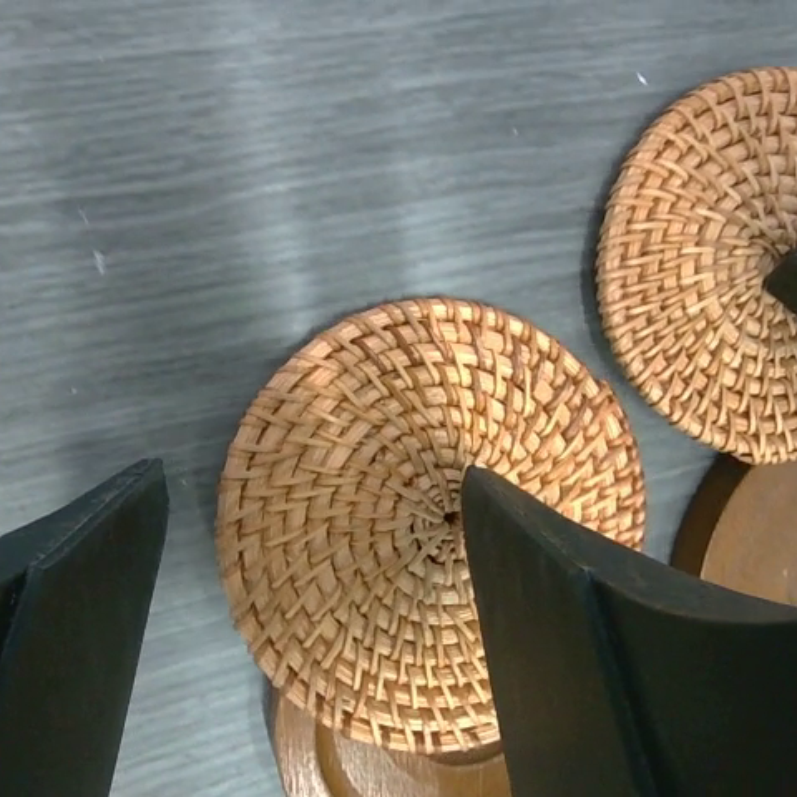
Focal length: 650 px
Along the approach direction, how far must the gripper still advance to reach the ringed wooden coaster at column 764, row 532, in centimetres?
~0.6 centimeters
Camera view: the ringed wooden coaster at column 764, row 532 left or right of the gripper?
right
